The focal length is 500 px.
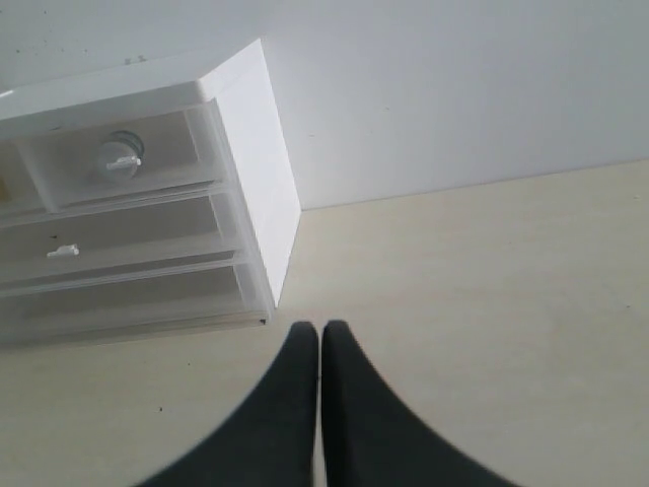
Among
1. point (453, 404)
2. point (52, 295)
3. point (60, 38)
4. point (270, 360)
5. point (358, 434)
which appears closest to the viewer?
point (358, 434)

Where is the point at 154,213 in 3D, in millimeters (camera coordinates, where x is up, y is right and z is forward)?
(9, -156, 466)

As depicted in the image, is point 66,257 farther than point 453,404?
Yes

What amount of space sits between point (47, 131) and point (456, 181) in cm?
48.9

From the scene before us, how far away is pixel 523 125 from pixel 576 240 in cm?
19.1

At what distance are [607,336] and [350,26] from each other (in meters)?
0.43

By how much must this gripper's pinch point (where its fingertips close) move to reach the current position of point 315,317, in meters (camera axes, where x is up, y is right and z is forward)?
(-0.060, -0.006, 0.370)

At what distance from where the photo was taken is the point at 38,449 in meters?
0.41

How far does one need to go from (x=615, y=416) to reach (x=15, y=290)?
540mm

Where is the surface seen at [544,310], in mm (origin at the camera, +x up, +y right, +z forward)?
(-75, 189, 431)

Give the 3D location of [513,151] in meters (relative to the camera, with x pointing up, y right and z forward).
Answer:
(0.094, 0.250, 0.658)

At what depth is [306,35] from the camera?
1.993ft

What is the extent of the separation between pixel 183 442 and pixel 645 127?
63.6 cm

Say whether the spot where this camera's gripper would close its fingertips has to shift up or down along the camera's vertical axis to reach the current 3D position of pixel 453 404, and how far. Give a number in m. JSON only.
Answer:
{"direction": "down", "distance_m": 0.098}

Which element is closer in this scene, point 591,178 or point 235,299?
point 235,299

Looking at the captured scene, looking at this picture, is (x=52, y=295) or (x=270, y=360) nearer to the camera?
(x=270, y=360)

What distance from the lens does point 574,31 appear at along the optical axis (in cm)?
58.7

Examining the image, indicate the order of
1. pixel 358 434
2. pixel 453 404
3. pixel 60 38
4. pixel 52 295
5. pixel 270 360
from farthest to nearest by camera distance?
pixel 60 38
pixel 52 295
pixel 270 360
pixel 453 404
pixel 358 434

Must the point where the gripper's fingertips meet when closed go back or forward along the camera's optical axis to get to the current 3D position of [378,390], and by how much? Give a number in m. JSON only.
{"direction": "back", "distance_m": 0.035}

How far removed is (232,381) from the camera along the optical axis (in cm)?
43.3

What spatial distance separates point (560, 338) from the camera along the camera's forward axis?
0.40 m

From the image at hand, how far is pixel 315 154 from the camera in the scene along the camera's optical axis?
679mm

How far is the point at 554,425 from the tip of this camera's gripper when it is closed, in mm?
278

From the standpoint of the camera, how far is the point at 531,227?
1.827 ft

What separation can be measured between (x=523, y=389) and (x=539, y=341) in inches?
2.12

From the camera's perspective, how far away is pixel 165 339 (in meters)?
0.51

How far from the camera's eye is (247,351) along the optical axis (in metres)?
0.47
